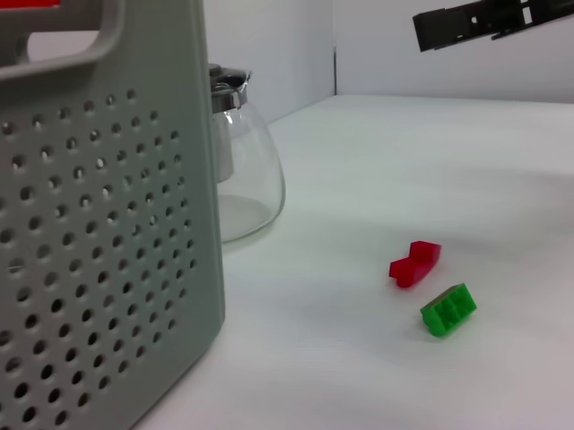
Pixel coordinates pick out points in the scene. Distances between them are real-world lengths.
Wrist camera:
Estimate the distance that separates the spot at (293,320) and the spot at (133,60). Reply in plain English. Answer: Estimated: 173 millimetres.
Who's closer to the camera, the spot at (401,193) or the spot at (71,229)? Reply in plain English. Answer: Should be the spot at (71,229).
Say how far the spot at (397,16) is from the spot at (379,98). Reply in plain English. Answer: Best guess: 119 millimetres.
Depth reading at the spot at (379,98)? Reply in plain English. Answer: The depth is 838 millimetres.
